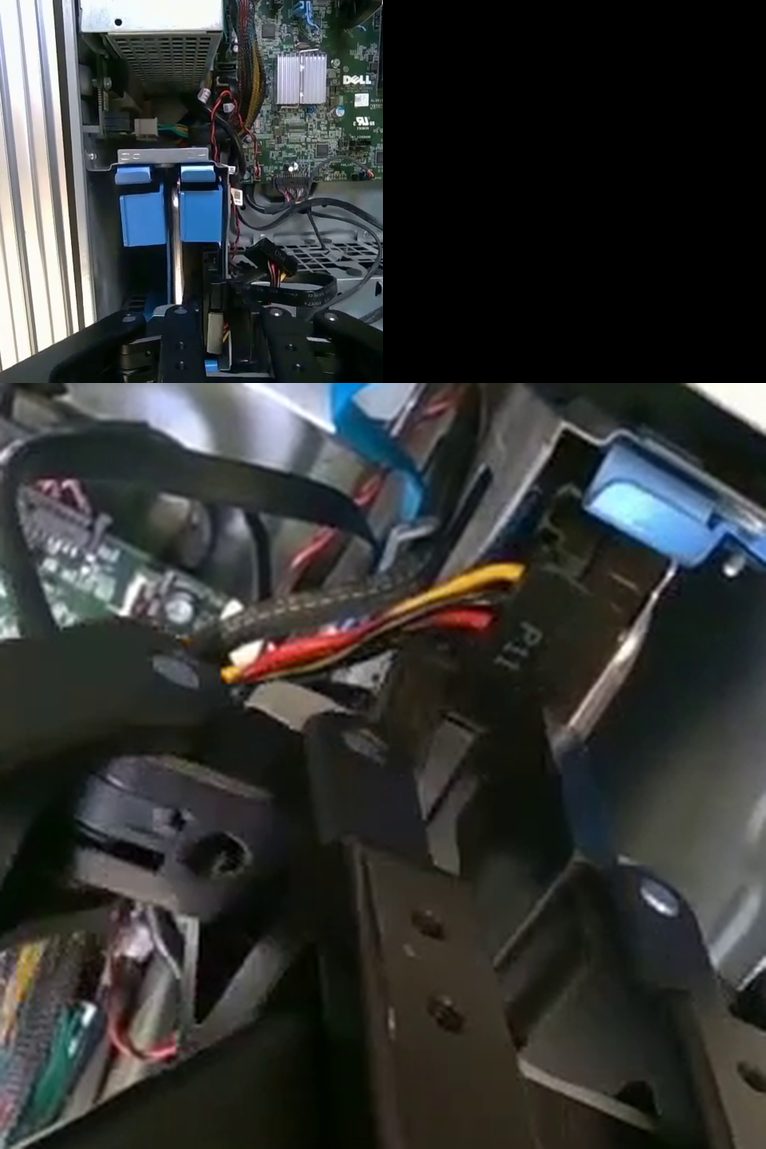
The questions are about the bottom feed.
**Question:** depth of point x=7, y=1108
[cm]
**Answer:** Its depth is about 27.5 centimetres.

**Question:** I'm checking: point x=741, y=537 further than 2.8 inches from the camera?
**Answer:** yep

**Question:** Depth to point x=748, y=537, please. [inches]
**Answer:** The depth is 5.9 inches.

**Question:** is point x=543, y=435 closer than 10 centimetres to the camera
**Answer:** nope

